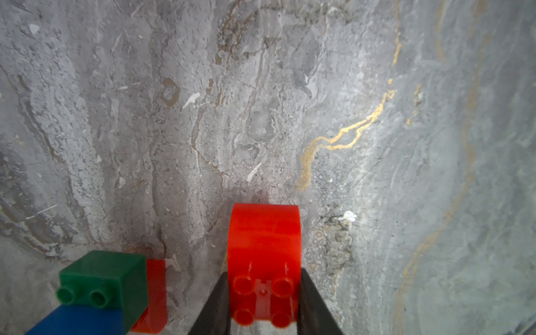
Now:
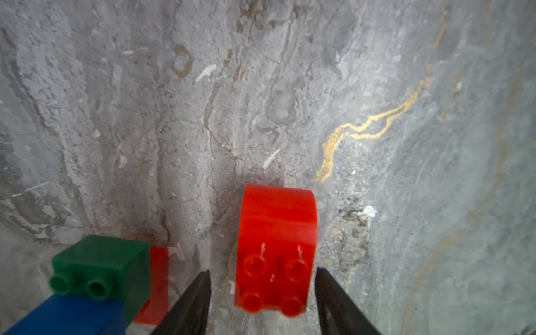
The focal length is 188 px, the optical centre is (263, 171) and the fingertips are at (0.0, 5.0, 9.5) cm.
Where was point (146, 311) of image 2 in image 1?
[145, 319]
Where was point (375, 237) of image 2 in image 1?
[357, 240]
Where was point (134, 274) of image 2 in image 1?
[133, 285]
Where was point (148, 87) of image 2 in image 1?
[141, 116]
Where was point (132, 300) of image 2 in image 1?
[130, 309]
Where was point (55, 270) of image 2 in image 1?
[61, 283]
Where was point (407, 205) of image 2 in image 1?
[385, 208]
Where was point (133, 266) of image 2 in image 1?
[132, 277]
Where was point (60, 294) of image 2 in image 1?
[66, 305]
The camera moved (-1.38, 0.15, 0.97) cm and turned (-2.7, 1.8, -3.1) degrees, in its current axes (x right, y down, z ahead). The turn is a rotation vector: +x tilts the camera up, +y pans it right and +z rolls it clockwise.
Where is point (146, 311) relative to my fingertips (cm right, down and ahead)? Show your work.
Match in image 1: (145, 319)
Lens distortion: small
Corrected for the turn = (145, 319) rotated by (2.7, -1.8, 3.1) degrees = (133, 301)
Disparity in x = 133 − 146 = -13 px
Pixels from centre = 133 − 263 = -130 px
Depth = (focal length × move right − pixels from centre × move ahead) / disparity = (188 × (-1.38) − (-130) × 0.97) / (-13) = (-259.44 − (-126.1)) / (-13) = -133.34 / (-13) = 10.3 cm
Right of the camera ≈ -6.4 cm
Down from the camera ≈ 7.2 cm
Offset = (right, down, depth) − fingertips = (-6.4, 7.2, 10.3) − (0.0, 5.0, 9.5) = (-6.4, 2.2, 0.8) cm
Between the fingers? no
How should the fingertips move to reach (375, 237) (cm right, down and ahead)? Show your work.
Match in image 1: (357, 240)
Lens distortion: small
Corrected for the turn = (357, 240) rotated by (2.7, -1.8, 3.1) degrees = (345, 234)
Disparity in x = 345 − 375 = -30 px
Pixels from centre = 345 − 263 = 82 px
Depth = (focal length × move right − pixels from centre × move ahead) / disparity = (188 × (-1.38) − 82 × 0.97) / (-30) = (-259.44 − 79.54) / (-30) = -338.98 / (-30) = 11.3 cm
Right of the camera ≈ 6.8 cm
Down from the camera ≈ 3.7 cm
Offset = (right, down, depth) − fingertips = (6.8, 3.7, 11.3) − (0.0, 5.0, 9.5) = (6.8, -1.3, 1.8) cm
Between the fingers? no
